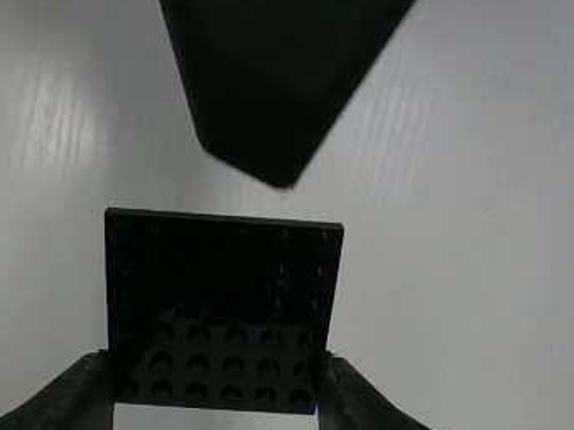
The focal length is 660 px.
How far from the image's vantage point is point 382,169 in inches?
10.68

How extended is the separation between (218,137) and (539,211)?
244mm

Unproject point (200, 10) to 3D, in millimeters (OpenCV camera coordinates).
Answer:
(-9, -21, 70)

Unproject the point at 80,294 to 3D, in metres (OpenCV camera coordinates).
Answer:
(-0.077, 0.030, 0.241)

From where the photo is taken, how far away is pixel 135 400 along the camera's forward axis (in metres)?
0.145

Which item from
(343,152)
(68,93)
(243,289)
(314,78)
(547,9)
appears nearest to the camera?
(314,78)

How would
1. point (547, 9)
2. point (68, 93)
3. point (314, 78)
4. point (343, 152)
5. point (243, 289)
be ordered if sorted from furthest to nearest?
point (547, 9)
point (343, 152)
point (68, 93)
point (243, 289)
point (314, 78)

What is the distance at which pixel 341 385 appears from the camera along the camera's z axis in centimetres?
12.0

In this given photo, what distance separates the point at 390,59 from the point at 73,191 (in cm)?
13.2

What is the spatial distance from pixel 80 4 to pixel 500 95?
16.9 cm

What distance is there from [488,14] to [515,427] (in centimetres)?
17.7

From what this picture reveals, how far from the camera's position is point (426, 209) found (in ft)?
0.909

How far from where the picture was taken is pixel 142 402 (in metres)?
0.146

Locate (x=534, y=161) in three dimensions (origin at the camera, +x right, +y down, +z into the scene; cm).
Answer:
(10.4, -2.2, 29.0)

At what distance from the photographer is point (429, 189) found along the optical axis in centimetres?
27.7

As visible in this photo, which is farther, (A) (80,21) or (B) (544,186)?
(B) (544,186)

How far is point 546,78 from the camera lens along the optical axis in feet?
0.949

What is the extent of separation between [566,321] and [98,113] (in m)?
0.218

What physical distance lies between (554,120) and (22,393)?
0.243 metres

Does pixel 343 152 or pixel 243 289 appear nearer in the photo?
pixel 243 289

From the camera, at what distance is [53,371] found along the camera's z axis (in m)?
0.239

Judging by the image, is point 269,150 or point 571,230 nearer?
point 269,150

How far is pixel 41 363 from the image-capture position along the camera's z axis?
0.238 metres
